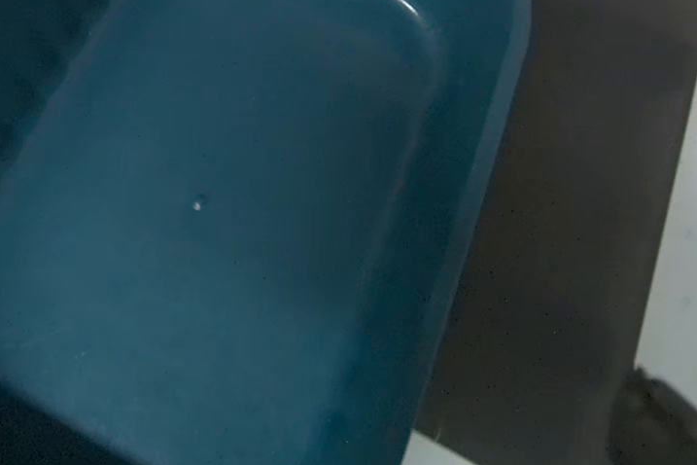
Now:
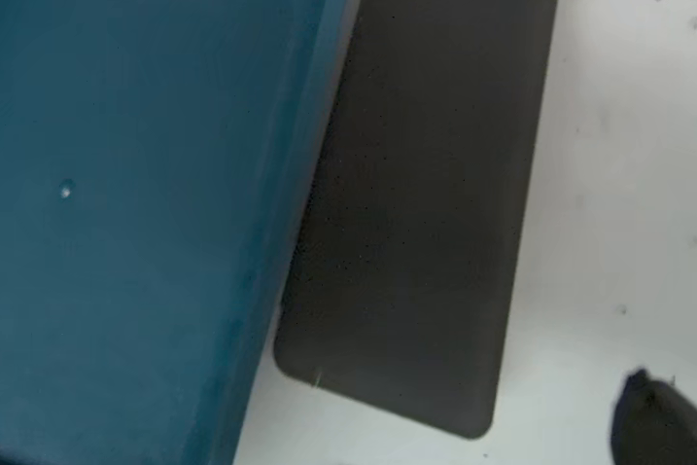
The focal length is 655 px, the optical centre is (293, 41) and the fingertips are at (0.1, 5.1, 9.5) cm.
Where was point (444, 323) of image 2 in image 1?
[561, 401]
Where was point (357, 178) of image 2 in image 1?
[489, 242]
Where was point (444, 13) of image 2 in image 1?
[581, 99]
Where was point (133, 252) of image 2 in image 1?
[257, 276]
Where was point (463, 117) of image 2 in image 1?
[592, 202]
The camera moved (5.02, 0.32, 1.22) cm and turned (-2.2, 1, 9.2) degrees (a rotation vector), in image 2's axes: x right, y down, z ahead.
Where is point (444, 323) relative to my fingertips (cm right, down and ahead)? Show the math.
Same point in image 1: (561, 401)
Lens distortion: small
Without the rotation = (561, 401) rotated by (2.2, -1, -9.2) degrees = (594, 322)
Parallax in x = 594 - 444 = 150 px
Pixels from centre = 594 - 293 = 301 px
Depth = (focal length * move right - pixels from centre * move ahead) / parallax = (655 * 5.02 - 301 * 1.22) / 150 = (3288.1 - 367.22) / 150 = 2920.88 / 150 = 19.5 cm
Right of the camera: about 4.5 cm
Down from the camera: about 7.8 cm
From the fingertips = (right, down, depth) - fingertips = (4.5, 7.8, 19.5) - (0.1, 5.1, 9.5) = (4.4, 2.7, 10.0) cm
Is that point where the fingertips would close? no
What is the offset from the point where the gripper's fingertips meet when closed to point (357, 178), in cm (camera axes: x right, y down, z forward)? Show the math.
Same point in image 1: (489, 242)
Lens distortion: small
Without the rotation = (489, 242) rotated by (2.2, -1, -9.2) degrees = (502, 182)
Parallax in x = 502 - 357 = 145 px
Pixels from centre = 502 - 293 = 209 px
Depth = (focal length * move right - pixels from centre * move ahead) / parallax = (655 * 5.02 - 209 * 1.22) / 145 = (3288.1 - 254.98) / 145 = 3033.12 / 145 = 20.9 cm
Right of the camera: about 2.0 cm
Down from the camera: about 4.1 cm
From the fingertips = (right, down, depth) - fingertips = (2.0, 4.1, 20.9) - (0.1, 5.1, 9.5) = (1.9, -1.0, 11.4) cm
Is that point where the fingertips would close? no
